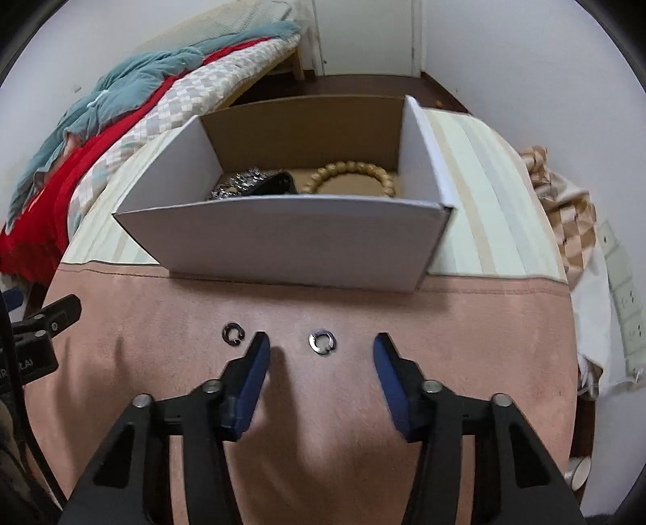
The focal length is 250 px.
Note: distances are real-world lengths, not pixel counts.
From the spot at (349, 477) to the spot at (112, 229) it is 325 millimetres.
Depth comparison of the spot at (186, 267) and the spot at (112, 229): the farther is the spot at (112, 229).
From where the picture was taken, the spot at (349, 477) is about 93 millimetres away.
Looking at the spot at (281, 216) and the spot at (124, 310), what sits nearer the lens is the spot at (281, 216).
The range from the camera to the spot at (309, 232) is 106 millimetres.
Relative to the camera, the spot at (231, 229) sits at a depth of 110 millimetres.
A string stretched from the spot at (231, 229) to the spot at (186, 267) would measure 70 millimetres.
